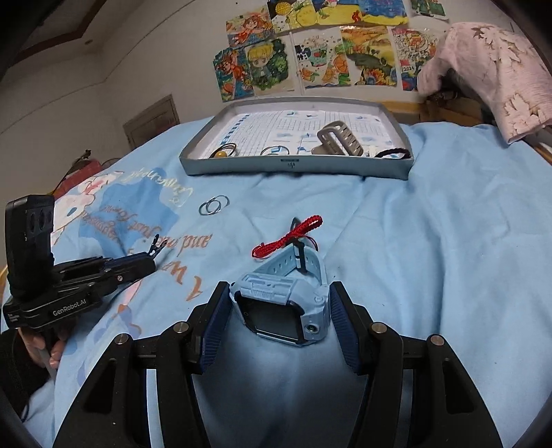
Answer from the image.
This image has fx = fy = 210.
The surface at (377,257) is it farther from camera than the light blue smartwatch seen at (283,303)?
Yep.
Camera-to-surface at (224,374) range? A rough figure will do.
9 centimetres.
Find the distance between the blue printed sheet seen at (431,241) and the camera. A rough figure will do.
13 centimetres.
